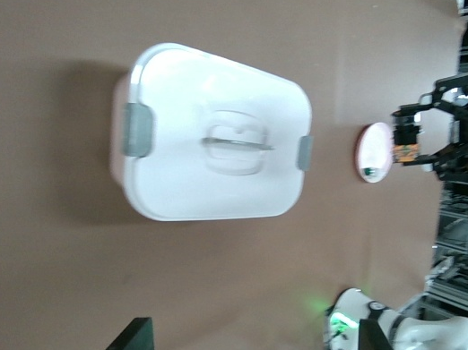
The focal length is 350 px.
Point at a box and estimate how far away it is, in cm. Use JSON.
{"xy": [186, 176], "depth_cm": 49.1}
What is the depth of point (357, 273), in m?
1.152
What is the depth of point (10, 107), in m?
0.464
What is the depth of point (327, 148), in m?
0.926
